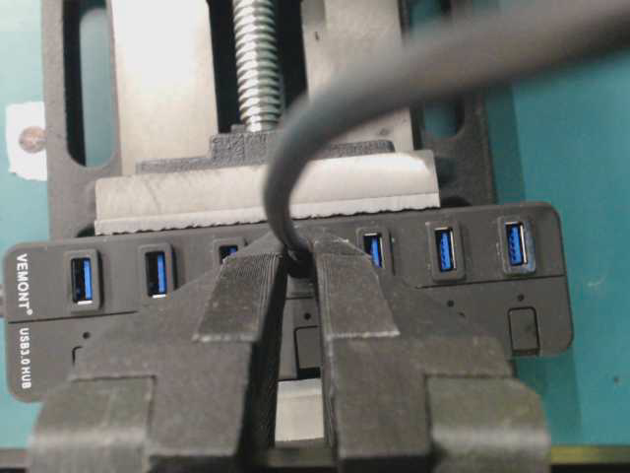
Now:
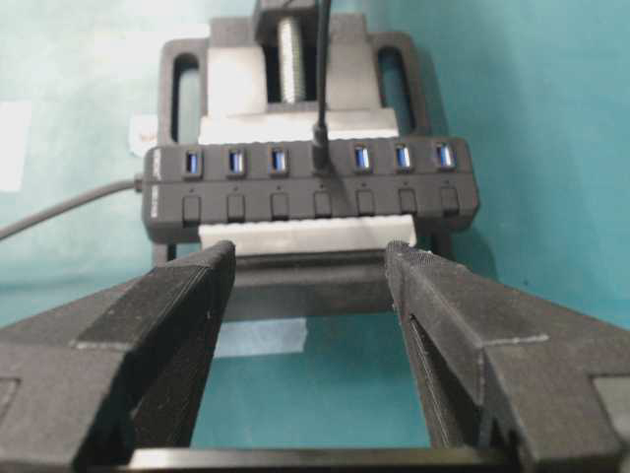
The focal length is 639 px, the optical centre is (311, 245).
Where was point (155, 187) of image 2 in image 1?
[24, 330]
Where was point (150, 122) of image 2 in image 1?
[37, 114]
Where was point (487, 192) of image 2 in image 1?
[571, 225]
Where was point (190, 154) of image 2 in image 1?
[81, 259]
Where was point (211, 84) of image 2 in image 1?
[120, 70]
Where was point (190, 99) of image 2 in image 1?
[99, 65]
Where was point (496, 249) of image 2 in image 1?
[577, 324]
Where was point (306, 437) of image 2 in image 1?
out of view
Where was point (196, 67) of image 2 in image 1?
[102, 6]
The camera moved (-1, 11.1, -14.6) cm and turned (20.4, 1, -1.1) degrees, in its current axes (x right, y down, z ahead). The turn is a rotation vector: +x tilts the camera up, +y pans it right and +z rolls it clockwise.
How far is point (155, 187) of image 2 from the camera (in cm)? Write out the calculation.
Same point in image 1: (24, 330)
Lens distortion: small
Without the rotation = (24, 330) rotated by (-20.4, -1, 1.1) degrees = (-30, 580)
Parallax in y = 580 − 187 = 393 px
Pixels from centre = 580 − 245 = 335 px
Depth = (focal length × move down − pixels from centre × move ahead) / parallax = (639 × 11.1 − 335 × (-14.6)) / 393 = (7092.9 − (-4891)) / 393 = 11983.9 / 393 = 30.5 cm
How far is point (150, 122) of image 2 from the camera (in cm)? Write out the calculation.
Same point in image 1: (37, 114)
Lens distortion: small
Without the rotation = (37, 114) rotated by (-20.4, -1, 1.1) degrees = (27, 339)
Parallax in y = 339 − 122 = 217 px
Pixels from centre = 339 − 245 = 94 px
Depth = (focal length × move down − pixels from centre × move ahead) / parallax = (639 × 11.1 − 94 × (-14.6)) / 217 = (7092.9 − (-1372.4)) / 217 = 8465.3 / 217 = 39.0 cm
